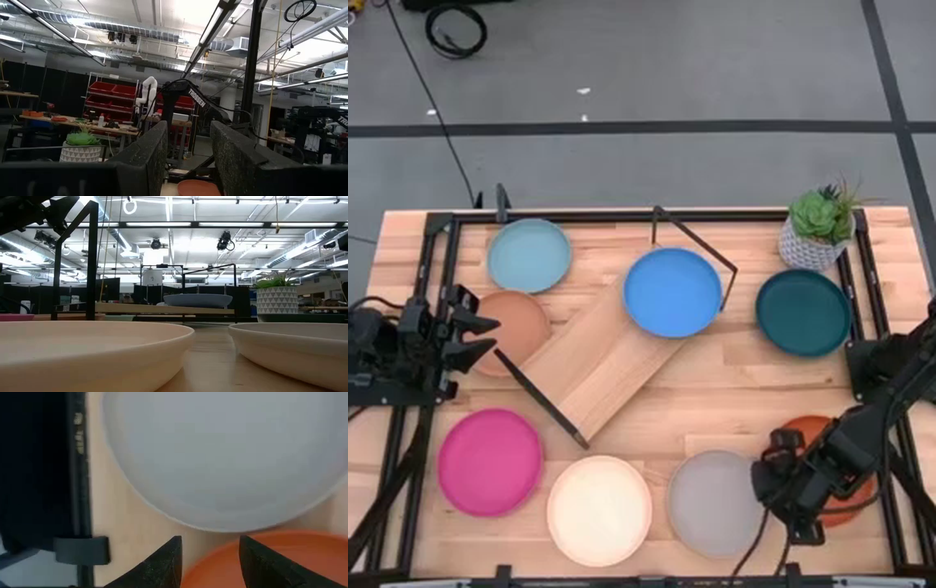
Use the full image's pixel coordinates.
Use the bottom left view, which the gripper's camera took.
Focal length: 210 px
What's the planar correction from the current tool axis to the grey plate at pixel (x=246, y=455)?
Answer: Right: 1.2 inches / up: 1.5 inches.
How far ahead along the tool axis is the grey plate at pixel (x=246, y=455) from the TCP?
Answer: About 2.6 inches.
